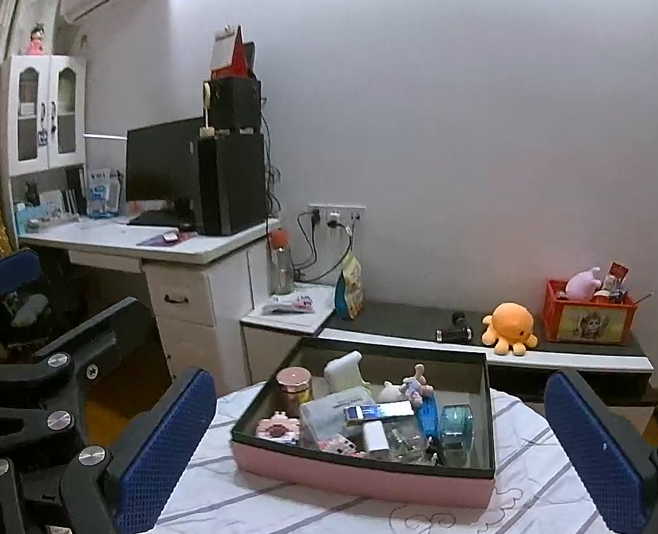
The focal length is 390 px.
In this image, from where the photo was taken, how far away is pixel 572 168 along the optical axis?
118.9cm

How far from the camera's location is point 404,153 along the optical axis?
1.403m

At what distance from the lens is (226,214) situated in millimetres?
1384

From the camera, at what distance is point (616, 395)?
3.245 ft

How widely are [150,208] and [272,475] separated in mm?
1796

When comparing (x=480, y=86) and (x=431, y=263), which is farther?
(x=431, y=263)

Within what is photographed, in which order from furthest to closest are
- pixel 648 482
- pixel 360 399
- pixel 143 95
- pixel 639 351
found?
pixel 143 95 > pixel 639 351 > pixel 360 399 > pixel 648 482

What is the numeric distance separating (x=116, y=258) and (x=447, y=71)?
141.7cm

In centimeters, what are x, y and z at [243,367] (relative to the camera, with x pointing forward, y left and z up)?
(144.7, 33.1, -37.9)

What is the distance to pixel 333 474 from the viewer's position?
0.362 meters

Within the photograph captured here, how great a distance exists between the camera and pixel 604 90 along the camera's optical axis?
41.56 inches

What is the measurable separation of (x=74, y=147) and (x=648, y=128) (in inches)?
115.95

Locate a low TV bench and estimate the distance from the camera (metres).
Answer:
(431, 325), 1.379 metres

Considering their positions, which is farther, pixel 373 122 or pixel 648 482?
pixel 373 122

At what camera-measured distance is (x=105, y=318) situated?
0.119 meters

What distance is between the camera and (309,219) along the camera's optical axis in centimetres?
161.1

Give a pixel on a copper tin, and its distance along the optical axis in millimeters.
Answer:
(295, 385), 479 millimeters

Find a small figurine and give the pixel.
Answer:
[416,385]

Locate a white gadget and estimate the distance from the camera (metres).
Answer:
[346,374], 0.522 metres

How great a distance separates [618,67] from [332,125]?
1139 mm

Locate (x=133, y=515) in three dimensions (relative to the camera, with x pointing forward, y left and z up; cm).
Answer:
(6.9, 4.7, -5.7)

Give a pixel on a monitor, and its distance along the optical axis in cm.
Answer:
(159, 171), 164.5 cm

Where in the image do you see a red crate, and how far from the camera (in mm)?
(590,318), 1113 mm
